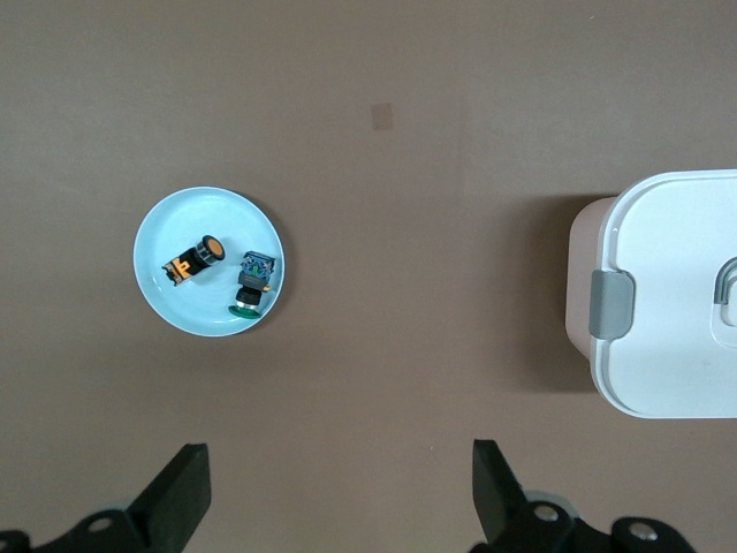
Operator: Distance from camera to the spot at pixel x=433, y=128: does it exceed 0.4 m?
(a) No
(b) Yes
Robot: (b)
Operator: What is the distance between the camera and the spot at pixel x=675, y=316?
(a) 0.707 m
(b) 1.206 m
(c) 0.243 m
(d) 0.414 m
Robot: (d)
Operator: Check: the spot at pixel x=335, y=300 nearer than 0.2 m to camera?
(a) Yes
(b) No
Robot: (b)
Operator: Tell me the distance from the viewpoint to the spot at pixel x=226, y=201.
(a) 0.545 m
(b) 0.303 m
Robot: (a)
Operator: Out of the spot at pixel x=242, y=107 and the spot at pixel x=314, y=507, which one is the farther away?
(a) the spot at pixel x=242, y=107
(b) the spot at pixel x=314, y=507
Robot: (b)
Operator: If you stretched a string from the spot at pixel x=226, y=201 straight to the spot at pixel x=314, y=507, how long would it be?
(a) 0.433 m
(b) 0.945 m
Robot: (a)
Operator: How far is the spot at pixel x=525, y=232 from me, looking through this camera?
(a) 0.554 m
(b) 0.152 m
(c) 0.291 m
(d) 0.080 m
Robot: (a)
